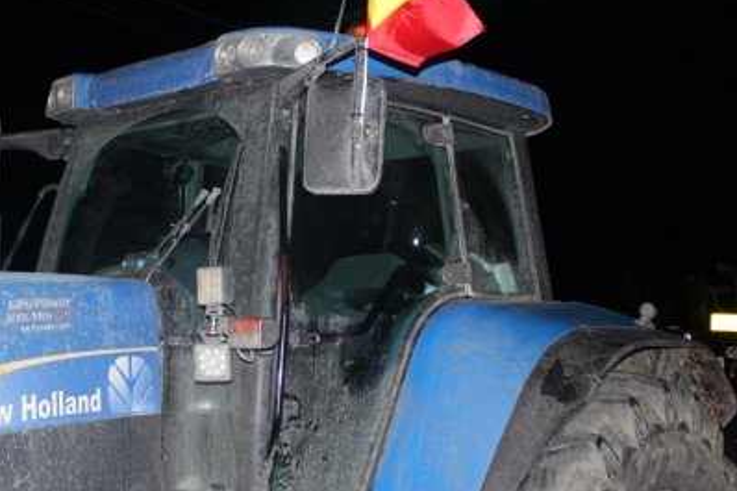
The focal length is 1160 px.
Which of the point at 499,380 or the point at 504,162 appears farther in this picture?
the point at 504,162

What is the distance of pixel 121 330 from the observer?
11.5ft

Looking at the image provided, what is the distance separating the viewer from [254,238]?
364cm

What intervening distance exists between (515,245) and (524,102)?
56 cm

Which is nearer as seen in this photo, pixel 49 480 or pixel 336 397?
pixel 49 480

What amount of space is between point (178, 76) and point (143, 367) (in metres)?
1.01

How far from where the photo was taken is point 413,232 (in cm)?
421

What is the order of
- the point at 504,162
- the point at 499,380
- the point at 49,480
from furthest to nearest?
the point at 504,162
the point at 499,380
the point at 49,480

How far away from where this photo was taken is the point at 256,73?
371 centimetres

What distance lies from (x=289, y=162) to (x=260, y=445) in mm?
901

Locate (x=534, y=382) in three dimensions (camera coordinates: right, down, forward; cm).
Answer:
(55, 46, 390)

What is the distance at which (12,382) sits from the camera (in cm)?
318

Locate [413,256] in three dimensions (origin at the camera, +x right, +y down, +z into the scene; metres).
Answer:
(0.16, 0.04, 4.17)

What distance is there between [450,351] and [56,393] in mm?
1338

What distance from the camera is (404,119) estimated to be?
4209mm

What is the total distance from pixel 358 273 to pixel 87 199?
105cm

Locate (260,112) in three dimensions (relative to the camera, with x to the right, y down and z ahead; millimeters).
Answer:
(-351, -431, 3746)

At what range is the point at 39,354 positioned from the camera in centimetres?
327

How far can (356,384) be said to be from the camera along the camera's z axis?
12.8ft

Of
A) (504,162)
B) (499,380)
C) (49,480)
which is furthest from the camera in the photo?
(504,162)

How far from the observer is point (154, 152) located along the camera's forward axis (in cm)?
412

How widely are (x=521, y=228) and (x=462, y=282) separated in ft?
1.72
